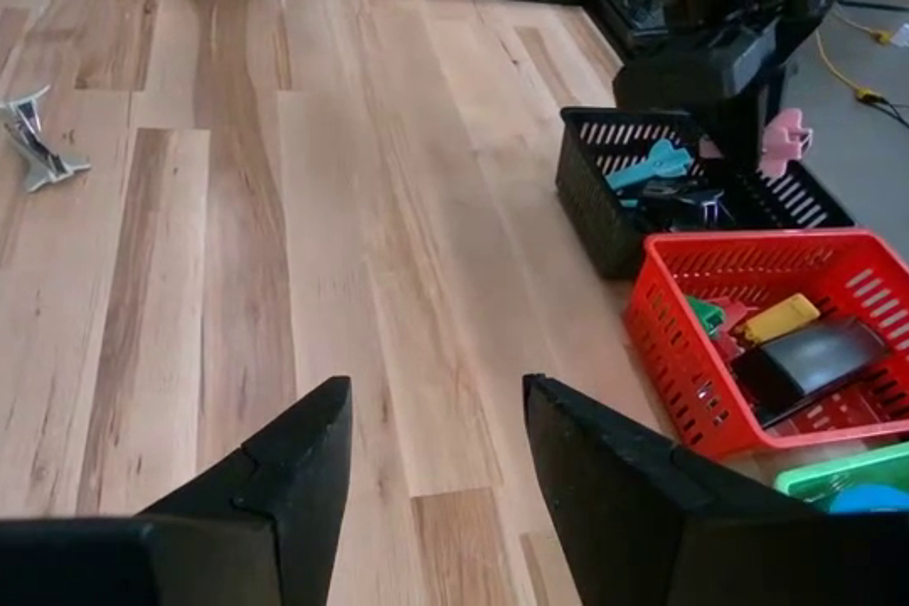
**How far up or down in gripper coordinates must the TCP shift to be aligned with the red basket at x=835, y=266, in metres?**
down: 0.035

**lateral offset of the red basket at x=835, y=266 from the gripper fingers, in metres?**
right: 0.244

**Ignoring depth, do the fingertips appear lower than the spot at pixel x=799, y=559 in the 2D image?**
no

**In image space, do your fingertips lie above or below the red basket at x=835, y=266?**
below

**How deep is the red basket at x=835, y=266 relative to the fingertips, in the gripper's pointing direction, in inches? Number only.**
8.1

